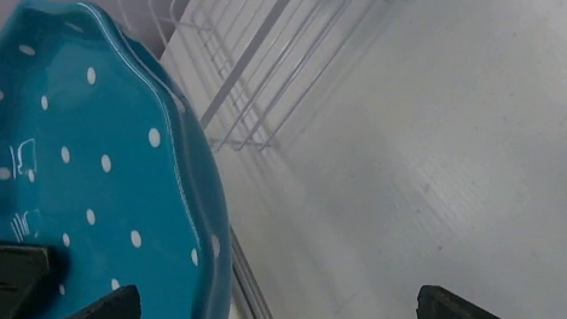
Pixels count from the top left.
How deep is the blue plate at pixel (98, 170) relative to the fingertips, in the gripper's pointing direction, in centimetres? Just the number.
8.6

how far is the blue plate at pixel (98, 170) off the gripper centerline, left or right, in centimetres? Just the number. Use signs: + is right.
-8.4

